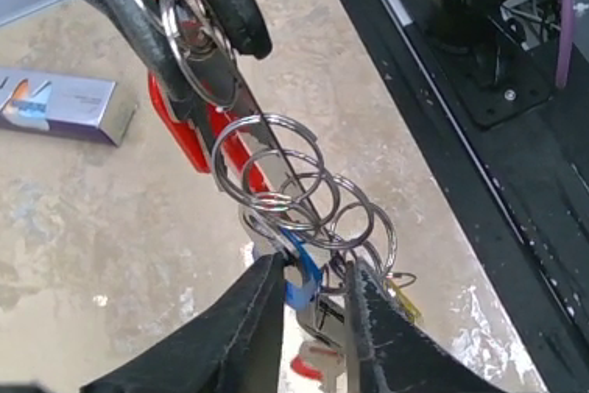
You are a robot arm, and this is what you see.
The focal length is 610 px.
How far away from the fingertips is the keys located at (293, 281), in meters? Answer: 0.006
